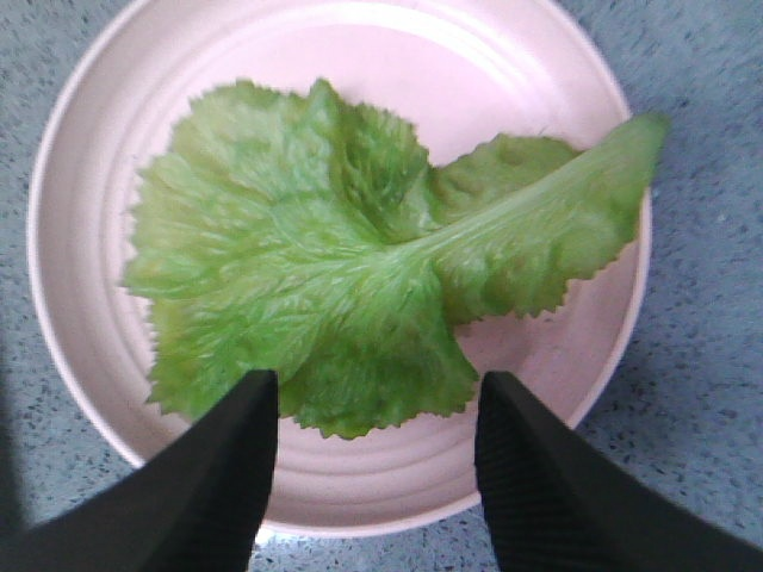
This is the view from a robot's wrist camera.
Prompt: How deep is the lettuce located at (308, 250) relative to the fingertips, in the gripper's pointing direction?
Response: 3.0in.

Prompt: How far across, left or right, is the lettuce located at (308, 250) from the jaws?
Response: 0.9in to the left.

